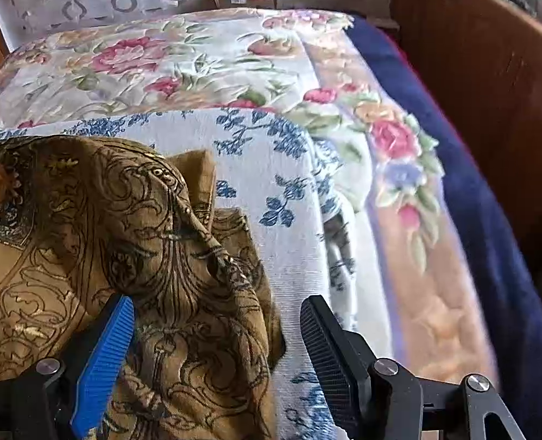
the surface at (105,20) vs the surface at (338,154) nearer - The surface at (338,154)
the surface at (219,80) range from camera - 76.0 cm
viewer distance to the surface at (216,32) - 96.6 cm
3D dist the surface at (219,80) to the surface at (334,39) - 44.3 cm
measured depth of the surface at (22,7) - 130.6 cm
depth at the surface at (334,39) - 94.4 cm
